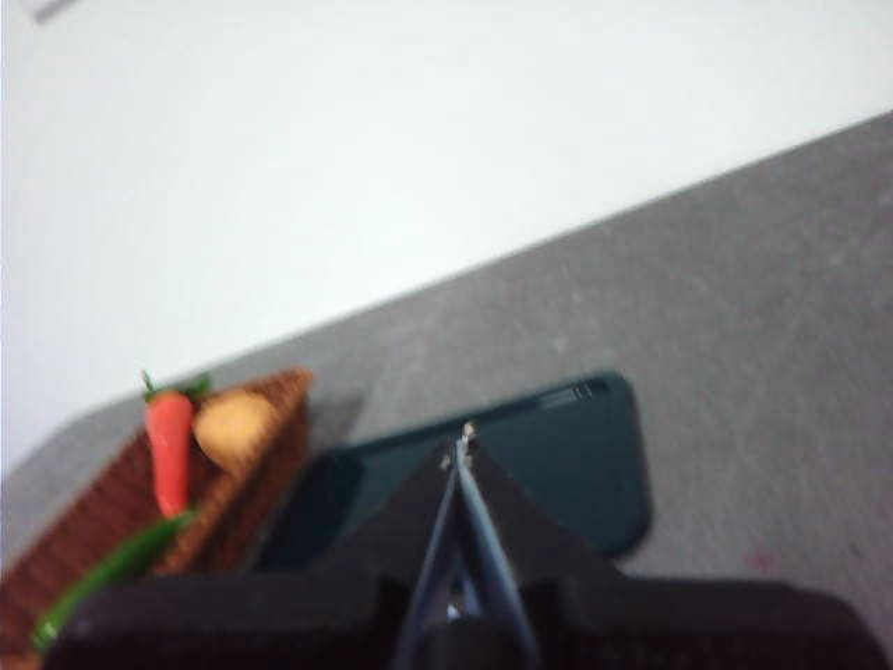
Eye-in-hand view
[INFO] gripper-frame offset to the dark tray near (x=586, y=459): right by 0.078 metres, down by 0.139 metres, forward by 0.226 metres
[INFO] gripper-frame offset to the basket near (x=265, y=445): left by 0.142 metres, down by 0.174 metres, forward by 0.300 metres
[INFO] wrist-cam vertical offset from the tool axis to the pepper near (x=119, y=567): down by 0.245 metres
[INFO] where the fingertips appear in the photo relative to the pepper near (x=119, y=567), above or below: above
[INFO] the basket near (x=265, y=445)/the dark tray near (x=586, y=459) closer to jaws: the dark tray
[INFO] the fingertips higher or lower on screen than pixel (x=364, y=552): higher
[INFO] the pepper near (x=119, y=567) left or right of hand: left
